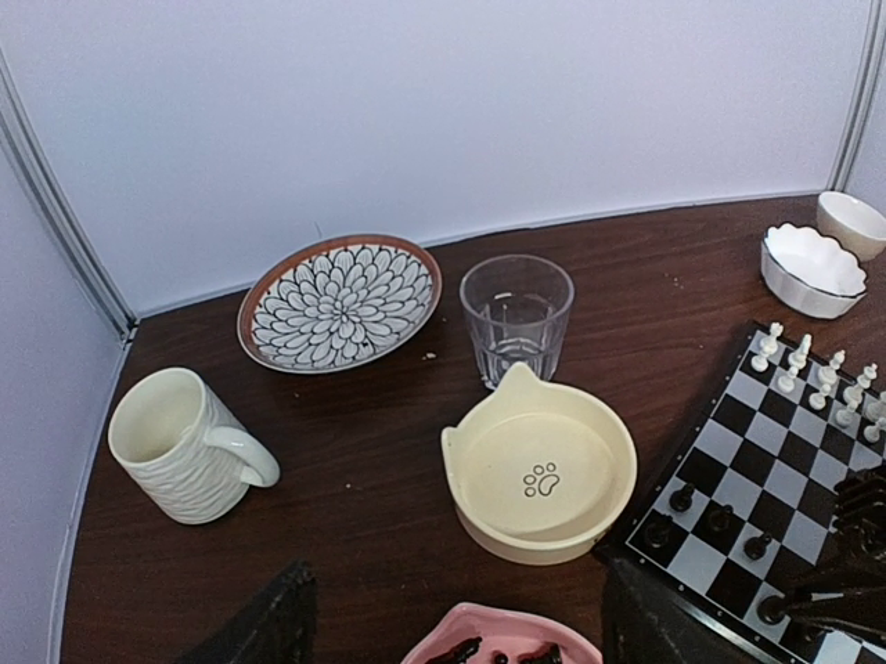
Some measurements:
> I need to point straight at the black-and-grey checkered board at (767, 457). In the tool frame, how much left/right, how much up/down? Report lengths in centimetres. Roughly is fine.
23 centimetres to the right; 11 centimetres down
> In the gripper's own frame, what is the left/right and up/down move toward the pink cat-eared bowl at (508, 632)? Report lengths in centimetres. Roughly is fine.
3 centimetres to the right; 16 centimetres down
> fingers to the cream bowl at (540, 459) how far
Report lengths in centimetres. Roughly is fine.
24 centimetres
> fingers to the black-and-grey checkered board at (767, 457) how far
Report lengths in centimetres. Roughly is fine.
31 centimetres
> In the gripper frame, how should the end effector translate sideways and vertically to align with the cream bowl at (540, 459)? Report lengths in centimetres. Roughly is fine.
6 centimetres to the right; 12 centimetres down
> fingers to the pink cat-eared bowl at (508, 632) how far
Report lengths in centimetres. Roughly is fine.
19 centimetres
